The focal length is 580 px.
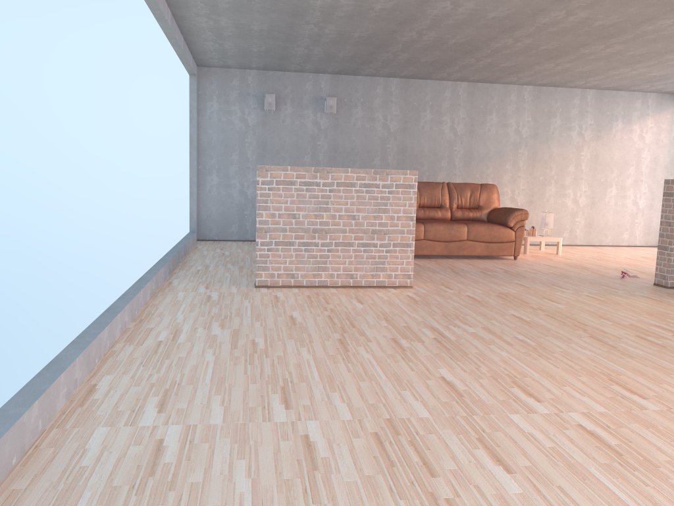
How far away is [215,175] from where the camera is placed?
27.8 feet

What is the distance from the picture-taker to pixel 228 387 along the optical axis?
8.78ft

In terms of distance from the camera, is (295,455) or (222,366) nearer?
(295,455)

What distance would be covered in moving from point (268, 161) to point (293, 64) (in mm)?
1453

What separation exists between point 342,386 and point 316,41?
479 cm

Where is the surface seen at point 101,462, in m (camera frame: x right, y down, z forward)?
(-0.79, 0.70, 1.95)

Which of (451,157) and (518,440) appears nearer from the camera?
(518,440)

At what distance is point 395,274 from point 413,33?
2588 mm

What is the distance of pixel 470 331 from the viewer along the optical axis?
12.6ft

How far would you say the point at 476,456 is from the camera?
2074 millimetres

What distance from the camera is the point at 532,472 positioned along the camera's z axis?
6.49ft

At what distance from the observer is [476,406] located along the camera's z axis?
2545mm

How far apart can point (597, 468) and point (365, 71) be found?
7.03 m

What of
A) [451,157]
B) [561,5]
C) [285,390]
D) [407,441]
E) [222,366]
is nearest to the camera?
[407,441]

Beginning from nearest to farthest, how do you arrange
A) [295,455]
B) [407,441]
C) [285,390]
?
[295,455] < [407,441] < [285,390]

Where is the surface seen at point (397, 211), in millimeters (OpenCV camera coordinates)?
(541, -371, 5186)

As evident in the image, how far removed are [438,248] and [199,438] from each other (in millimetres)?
5481

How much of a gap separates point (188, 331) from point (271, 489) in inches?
77.0

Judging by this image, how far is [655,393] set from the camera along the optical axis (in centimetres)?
278

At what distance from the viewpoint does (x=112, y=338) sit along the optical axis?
10.7 feet

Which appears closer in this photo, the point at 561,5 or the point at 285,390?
the point at 285,390

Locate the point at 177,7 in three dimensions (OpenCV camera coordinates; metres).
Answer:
(-1.46, -2.24, 5.34)

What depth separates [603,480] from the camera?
1936mm
